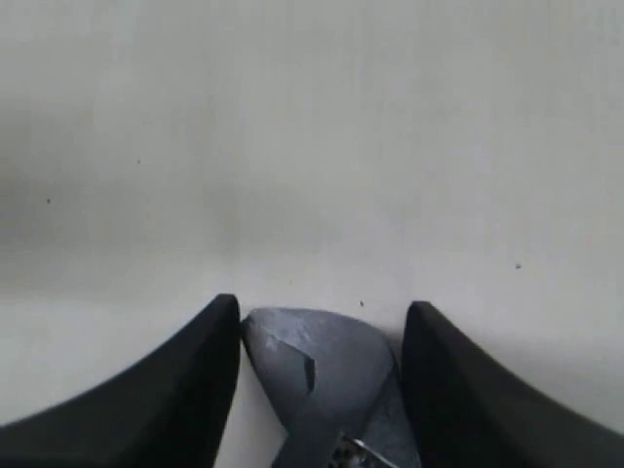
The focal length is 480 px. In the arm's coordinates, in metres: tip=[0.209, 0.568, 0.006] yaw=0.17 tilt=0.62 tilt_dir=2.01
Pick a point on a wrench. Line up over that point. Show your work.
Wrench: at (322, 370)
Spot straight below the gripper: (317, 348)
Offset right in the image: about 0.003 m
Offset up in the image: about -0.005 m
Image right, in the arm's axes = (cos(yaw), sin(yaw)) = (cos(0.17), sin(0.17)) = (0.986, 0.169)
Image up, in the arm's axes = (-sin(yaw), cos(yaw)) = (-0.169, 0.986)
Move = offset right * image right + offset up * image up = 0.003 * (0.986, 0.169) + (-0.005) * (-0.169, 0.986) = (0.004, -0.004) m
New position = tip + move = (0.209, 0.568) + (0.004, -0.004) = (0.213, 0.564) m
Distance to move = sqrt(0.004^2 + (-0.004)^2) = 0.006 m
Lined up before the move (within 0.02 m)? 0.006 < 0.02, so yes
